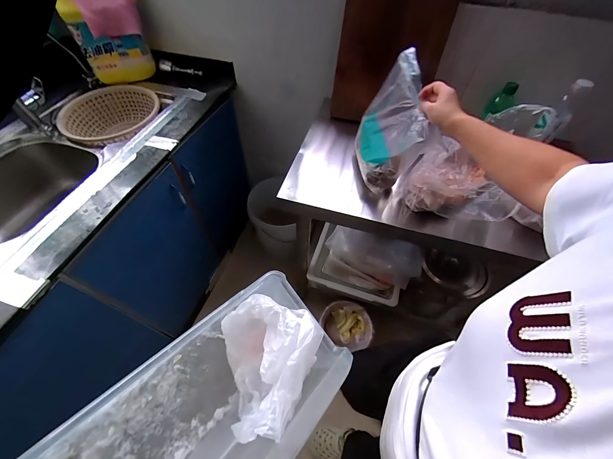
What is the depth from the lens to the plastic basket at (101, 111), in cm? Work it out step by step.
Edge pixels: (57, 128), (159, 102)
Actual size across the line of sight ≈ 37.1 cm
Size in the image = sqrt((159 - 57)^2 + (128 - 102)^2) = 105 px
Focal length ≈ 260 px
Distance = focal length * actual size / size in the image = 260 * 37.1 / 105 = 91.9 cm
